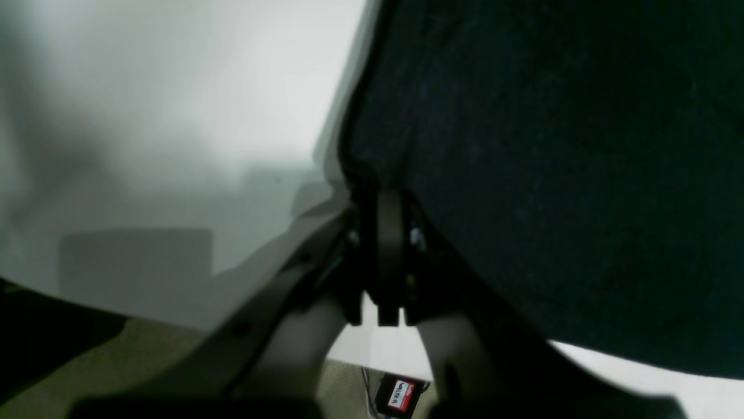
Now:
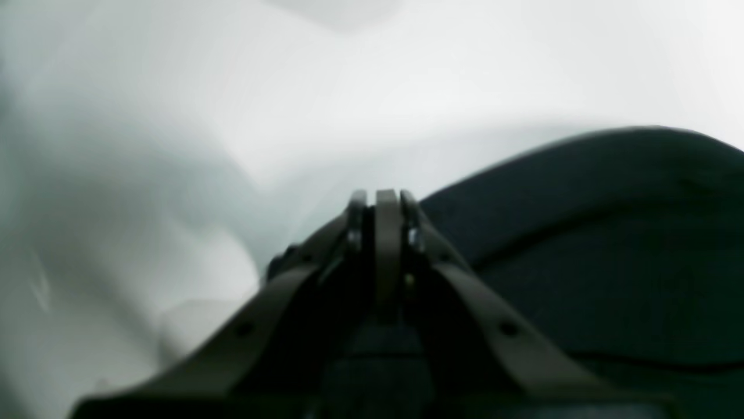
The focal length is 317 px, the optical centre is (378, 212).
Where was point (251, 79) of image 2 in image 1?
out of view
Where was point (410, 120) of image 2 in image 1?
out of view
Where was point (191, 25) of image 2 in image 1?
out of view
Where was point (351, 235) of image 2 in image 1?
on the gripper
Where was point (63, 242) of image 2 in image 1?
out of view
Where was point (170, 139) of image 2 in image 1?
out of view
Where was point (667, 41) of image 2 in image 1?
out of view
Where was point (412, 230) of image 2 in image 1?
on the gripper
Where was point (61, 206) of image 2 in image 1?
out of view
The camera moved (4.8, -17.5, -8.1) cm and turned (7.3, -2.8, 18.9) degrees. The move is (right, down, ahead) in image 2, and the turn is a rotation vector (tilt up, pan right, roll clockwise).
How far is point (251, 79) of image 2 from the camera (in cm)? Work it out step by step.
In image 1: out of view, so can't triangulate
Estimated depth ≈ 22.8 cm
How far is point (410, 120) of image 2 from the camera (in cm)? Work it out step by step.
In image 1: out of view, so can't triangulate
Estimated depth ≈ 23.1 cm
